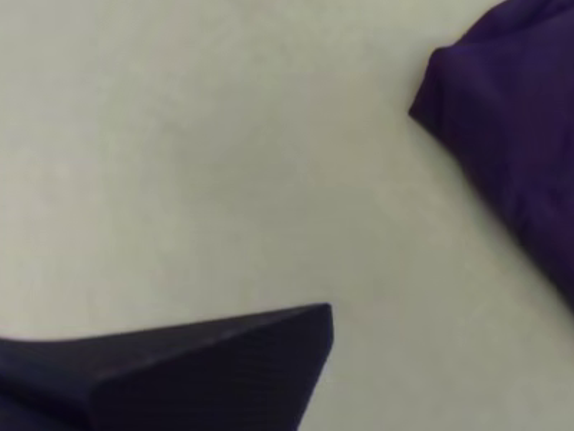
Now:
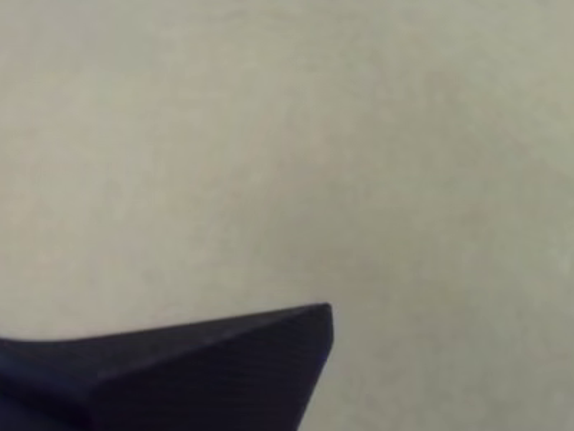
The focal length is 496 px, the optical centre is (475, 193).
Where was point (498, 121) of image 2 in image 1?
[203, 215]
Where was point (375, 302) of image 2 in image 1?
out of view
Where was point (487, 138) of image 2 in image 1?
[193, 245]
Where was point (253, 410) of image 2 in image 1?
on the gripper
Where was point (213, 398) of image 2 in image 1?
on the gripper
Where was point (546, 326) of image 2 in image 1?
out of view
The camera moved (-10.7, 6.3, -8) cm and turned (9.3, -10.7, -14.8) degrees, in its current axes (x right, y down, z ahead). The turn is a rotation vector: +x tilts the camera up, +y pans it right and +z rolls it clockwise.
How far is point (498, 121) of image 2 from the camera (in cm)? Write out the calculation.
Match in image 1: (203, 215)
Lens distortion: too large to triangulate
Depth by eye: about 31.1 cm
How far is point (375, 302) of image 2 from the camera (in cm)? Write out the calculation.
Match in image 1: out of view, so can't triangulate
Depth by eye: about 24.4 cm
